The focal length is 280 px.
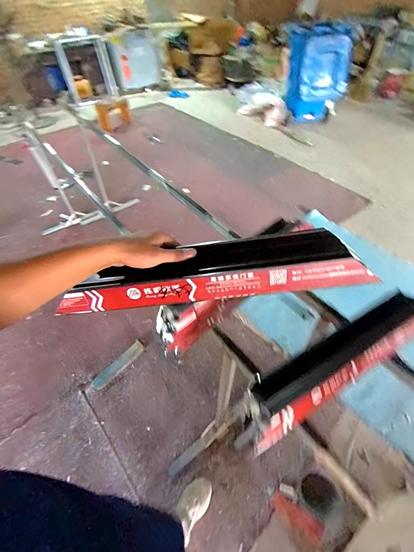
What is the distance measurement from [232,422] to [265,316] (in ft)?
2.319

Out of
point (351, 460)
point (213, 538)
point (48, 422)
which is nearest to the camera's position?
point (213, 538)

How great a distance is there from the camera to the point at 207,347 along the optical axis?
1670 millimetres

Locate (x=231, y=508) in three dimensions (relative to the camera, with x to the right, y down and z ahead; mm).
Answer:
(108, 1028, 1234)

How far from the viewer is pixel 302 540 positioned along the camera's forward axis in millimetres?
1152

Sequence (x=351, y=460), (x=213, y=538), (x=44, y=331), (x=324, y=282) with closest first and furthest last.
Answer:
1. (x=324, y=282)
2. (x=213, y=538)
3. (x=351, y=460)
4. (x=44, y=331)

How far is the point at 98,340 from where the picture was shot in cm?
200.2

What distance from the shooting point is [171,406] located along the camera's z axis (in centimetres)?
151.9

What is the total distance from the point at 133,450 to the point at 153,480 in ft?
0.559

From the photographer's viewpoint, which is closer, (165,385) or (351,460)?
(351,460)

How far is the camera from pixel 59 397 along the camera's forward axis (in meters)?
1.590

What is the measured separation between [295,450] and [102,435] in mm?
977

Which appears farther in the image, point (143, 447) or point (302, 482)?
point (143, 447)

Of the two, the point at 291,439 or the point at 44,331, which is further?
the point at 44,331

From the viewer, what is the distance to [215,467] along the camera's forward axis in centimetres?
132.3

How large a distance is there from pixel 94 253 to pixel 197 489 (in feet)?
4.345

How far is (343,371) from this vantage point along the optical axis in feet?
1.784

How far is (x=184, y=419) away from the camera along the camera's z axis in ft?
4.805

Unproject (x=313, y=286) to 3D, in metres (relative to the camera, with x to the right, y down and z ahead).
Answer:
(0.167, 0.017, 0.438)

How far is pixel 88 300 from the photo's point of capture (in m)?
0.478

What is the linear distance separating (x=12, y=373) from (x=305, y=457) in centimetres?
169.4

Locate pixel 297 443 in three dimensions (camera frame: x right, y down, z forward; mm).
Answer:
(435, 806, 1346)

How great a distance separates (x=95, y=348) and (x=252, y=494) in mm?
1314
